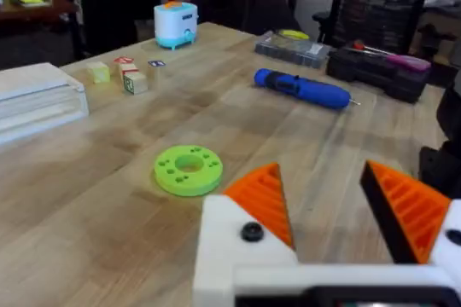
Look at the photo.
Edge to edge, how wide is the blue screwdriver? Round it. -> 4 centimeters
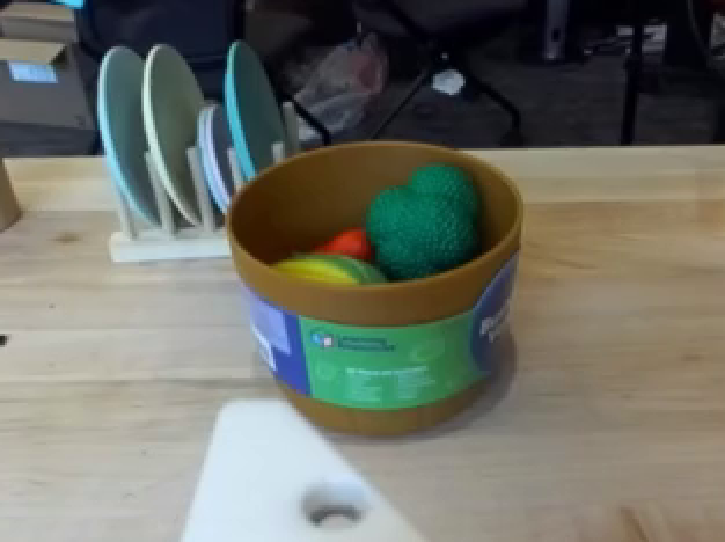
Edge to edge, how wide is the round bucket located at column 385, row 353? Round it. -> 12 centimeters
